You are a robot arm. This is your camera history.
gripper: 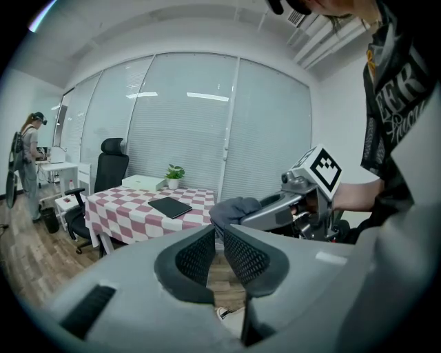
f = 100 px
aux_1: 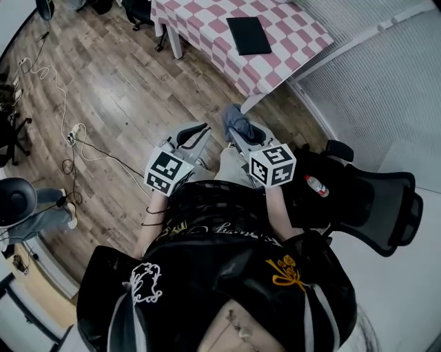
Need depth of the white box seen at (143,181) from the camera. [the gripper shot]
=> 0.734 m
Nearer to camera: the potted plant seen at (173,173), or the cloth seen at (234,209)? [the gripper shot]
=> the cloth
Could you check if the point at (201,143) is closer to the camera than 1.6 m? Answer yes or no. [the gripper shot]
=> yes
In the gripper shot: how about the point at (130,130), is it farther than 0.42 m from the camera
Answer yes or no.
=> yes
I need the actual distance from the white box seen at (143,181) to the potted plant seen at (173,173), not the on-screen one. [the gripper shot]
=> 0.269 m
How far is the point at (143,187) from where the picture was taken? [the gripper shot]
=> 0.708 m
